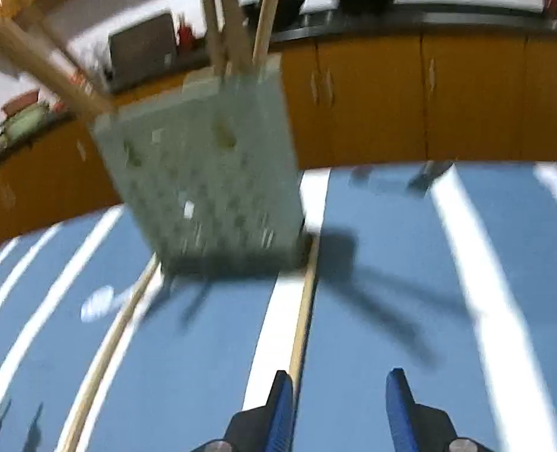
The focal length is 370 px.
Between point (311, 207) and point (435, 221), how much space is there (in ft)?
0.38

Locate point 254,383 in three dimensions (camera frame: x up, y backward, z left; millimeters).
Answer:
(-86, -190, 15)

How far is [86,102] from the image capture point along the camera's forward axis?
0.22 meters

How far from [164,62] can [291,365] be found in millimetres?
1796

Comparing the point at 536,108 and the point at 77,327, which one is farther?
the point at 536,108

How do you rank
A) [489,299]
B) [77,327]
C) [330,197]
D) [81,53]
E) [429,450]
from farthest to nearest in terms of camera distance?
1. [81,53]
2. [330,197]
3. [77,327]
4. [489,299]
5. [429,450]

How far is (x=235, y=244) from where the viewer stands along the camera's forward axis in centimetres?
26.7

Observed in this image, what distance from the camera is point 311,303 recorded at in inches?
9.27

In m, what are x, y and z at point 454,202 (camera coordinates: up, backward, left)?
(0.026, -0.304, -0.157)

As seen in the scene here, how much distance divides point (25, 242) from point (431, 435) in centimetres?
61.1

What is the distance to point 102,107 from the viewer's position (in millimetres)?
225

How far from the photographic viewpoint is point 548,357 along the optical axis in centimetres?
15.1

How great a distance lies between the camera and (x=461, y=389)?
15.3cm

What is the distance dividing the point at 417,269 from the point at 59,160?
6.368 ft

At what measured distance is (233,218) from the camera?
10.04 inches

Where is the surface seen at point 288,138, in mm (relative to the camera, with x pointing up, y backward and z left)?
(60, -249, -5)

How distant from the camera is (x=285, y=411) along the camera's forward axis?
0.311ft

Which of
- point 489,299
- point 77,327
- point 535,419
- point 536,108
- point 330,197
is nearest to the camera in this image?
point 535,419

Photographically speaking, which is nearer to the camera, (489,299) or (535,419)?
(535,419)

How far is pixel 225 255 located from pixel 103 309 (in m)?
0.12

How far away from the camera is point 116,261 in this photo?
35.1 centimetres

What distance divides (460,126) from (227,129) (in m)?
1.34
